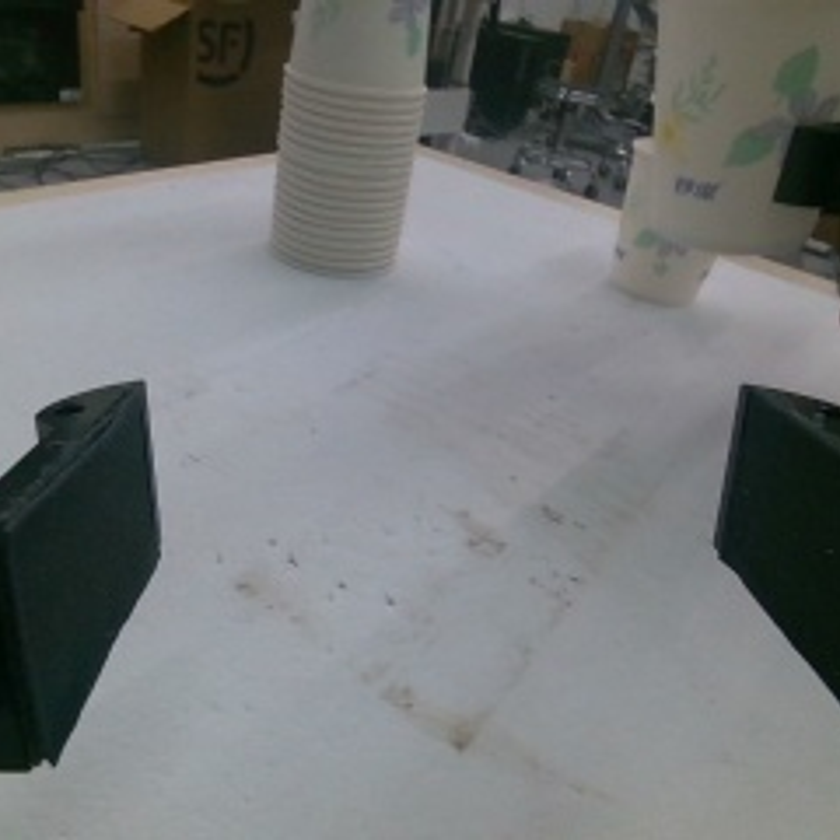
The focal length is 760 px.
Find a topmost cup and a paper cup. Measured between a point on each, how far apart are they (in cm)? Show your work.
Topmost cup: pixel (358, 36), depth ≈ 34.4 cm
Paper cup: pixel (771, 61), depth ≈ 21.6 cm
Gap in the image plane ≈ 14.0 cm
Depth gap = 34.4 − 21.6 = 12.8 cm
Straight-line distance = √(gap in the image plane² + depth gap²) = √(14.0² + 12.8²) = 19.0 cm
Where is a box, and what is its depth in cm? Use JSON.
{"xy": [218, 43], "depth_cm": 247.9}
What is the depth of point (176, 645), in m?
0.188
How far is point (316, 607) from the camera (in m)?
0.206
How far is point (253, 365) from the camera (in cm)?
31.1
